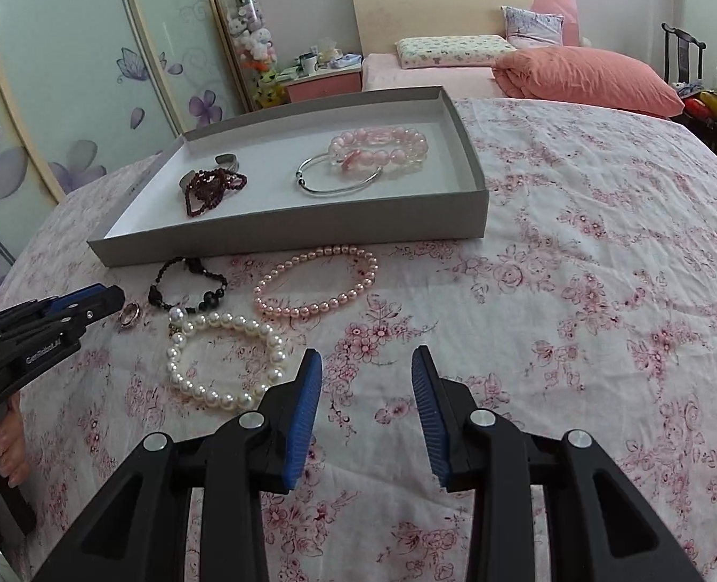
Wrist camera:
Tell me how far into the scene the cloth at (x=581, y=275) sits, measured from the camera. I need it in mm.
155 mm
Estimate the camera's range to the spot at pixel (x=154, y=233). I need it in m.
0.200 m
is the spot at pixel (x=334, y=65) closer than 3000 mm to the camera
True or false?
True
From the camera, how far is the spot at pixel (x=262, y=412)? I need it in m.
0.082 m
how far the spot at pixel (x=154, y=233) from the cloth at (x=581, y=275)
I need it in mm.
277 mm
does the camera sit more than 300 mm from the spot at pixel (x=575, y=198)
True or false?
False
